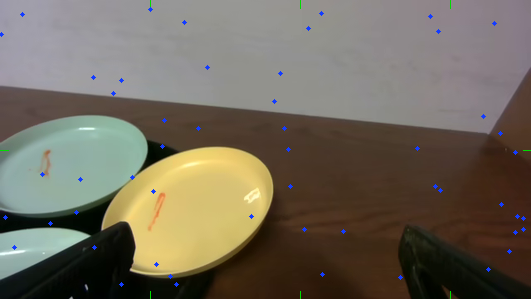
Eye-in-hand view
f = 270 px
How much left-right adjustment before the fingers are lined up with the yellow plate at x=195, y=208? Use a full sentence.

Taken left-right from the claw, the yellow plate at x=195, y=208 is located 0.081 meters to the left.

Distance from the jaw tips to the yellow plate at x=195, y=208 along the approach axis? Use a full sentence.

The approach-axis offset between the TCP and the yellow plate at x=195, y=208 is 0.188 meters.

